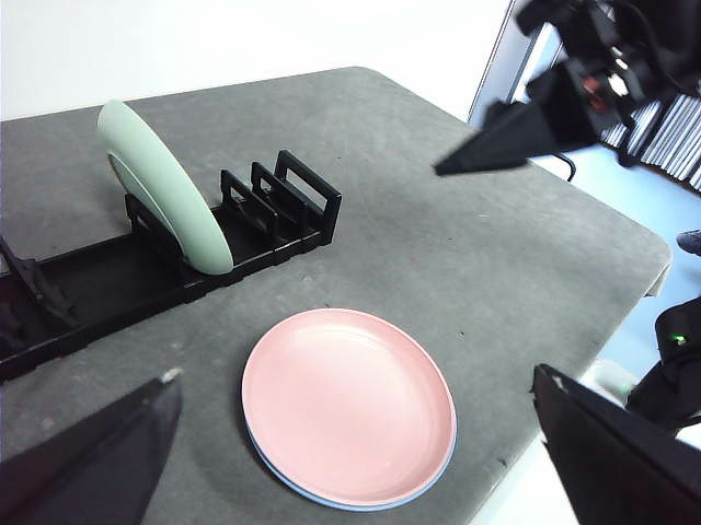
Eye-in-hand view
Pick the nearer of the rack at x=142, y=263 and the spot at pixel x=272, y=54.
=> The rack at x=142, y=263.
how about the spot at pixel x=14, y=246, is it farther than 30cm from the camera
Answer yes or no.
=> Yes.
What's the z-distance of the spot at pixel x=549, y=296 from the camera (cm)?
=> 69.6cm.
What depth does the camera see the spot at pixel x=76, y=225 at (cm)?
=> 58.9cm.
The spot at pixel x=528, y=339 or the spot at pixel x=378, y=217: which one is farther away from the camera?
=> The spot at pixel x=378, y=217.
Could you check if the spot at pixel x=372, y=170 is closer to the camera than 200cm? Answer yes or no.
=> Yes.
